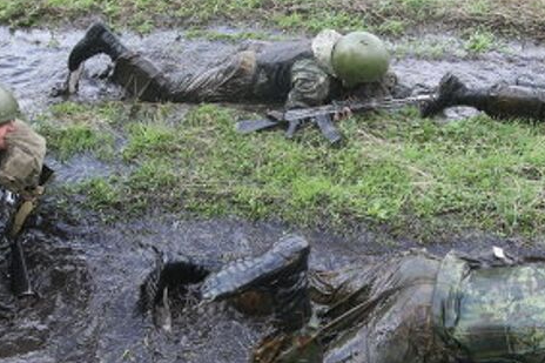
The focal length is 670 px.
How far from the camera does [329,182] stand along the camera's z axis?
5031 mm

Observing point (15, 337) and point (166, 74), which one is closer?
point (15, 337)

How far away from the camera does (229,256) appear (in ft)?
14.8

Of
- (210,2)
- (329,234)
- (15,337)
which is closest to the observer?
(15,337)

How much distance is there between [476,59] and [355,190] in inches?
109

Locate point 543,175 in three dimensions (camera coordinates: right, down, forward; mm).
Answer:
(2063, -45, 5004)

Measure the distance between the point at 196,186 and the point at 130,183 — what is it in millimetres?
497

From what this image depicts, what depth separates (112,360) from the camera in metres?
3.83

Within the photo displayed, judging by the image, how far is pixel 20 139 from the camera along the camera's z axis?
13.4 feet

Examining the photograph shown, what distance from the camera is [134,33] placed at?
7510mm

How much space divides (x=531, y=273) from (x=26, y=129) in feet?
9.82

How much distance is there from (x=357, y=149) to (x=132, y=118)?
203 cm

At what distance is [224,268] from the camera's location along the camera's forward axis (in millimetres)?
3232

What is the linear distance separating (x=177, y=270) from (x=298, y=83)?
92.9 inches

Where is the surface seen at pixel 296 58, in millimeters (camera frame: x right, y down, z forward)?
(215, -1082, 5911)

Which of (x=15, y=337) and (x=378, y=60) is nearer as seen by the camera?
(x=15, y=337)

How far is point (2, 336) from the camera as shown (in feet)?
13.0

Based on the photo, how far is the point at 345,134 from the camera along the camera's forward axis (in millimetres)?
5561

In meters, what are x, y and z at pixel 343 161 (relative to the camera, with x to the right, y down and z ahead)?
(0.56, -0.16, 5.27)

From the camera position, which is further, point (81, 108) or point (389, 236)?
point (81, 108)

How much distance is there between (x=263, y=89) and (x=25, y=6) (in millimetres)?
3596

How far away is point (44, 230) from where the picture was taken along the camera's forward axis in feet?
15.7

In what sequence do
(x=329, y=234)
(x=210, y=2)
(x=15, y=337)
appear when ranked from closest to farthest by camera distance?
1. (x=15, y=337)
2. (x=329, y=234)
3. (x=210, y=2)
